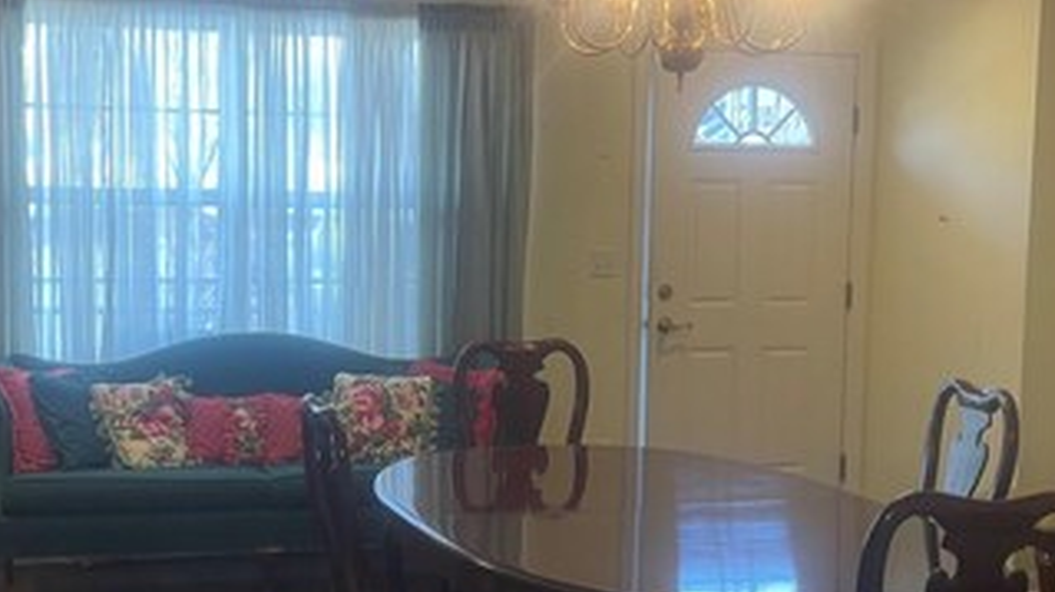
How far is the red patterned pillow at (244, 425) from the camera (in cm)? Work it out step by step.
Edges: (186, 429), (300, 429)
Physical span ≈ 40.2 cm
Span in pixels = 300 - 186 = 114 px
Focal length ≈ 1540 px
Distance = focal length · physical span / span in pixels = 1540 · 40.2 / 114 = 543.1 cm
